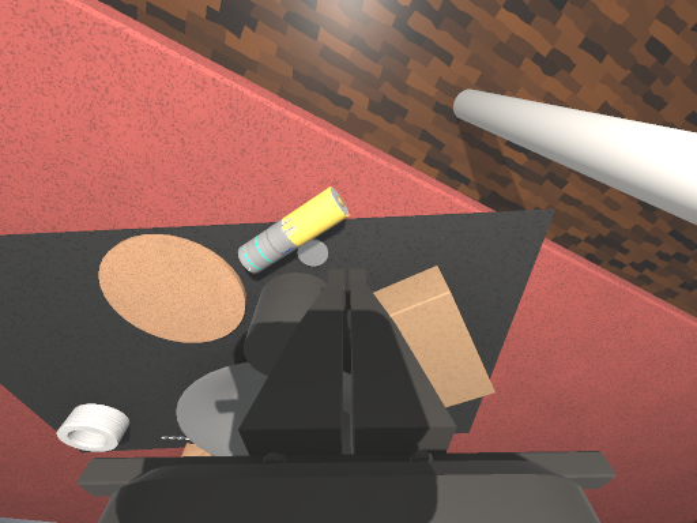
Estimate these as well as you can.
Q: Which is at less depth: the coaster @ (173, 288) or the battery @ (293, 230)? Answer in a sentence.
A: In this photo, of the coaster @ (173, 288) and the battery @ (293, 230), the one closer to the camera is the battery.
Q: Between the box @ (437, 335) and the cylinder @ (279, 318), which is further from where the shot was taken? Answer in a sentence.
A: Of the cylinder @ (279, 318) and the box @ (437, 335), the camera is farther from the box.
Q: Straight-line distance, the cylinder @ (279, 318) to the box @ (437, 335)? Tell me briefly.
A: Straight-line distance, the cylinder @ (279, 318) to the box @ (437, 335): 10.1 centimetres.
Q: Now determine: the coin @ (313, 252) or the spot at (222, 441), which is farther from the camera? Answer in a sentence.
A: Of the coin @ (313, 252) and the spot at (222, 441), the one farther from the camera is the spot at (222, 441).
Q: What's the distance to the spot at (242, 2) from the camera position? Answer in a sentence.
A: The spot at (242, 2) has a depth from the camera of 82.8 centimetres.
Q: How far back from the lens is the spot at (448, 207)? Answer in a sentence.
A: Relative to the camera, the spot at (448, 207) sits at a depth of 17.1 centimetres.
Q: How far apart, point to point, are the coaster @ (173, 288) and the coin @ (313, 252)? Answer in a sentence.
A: The Euclidean distance from the coaster @ (173, 288) to the coin @ (313, 252) measures 9.5 centimetres.
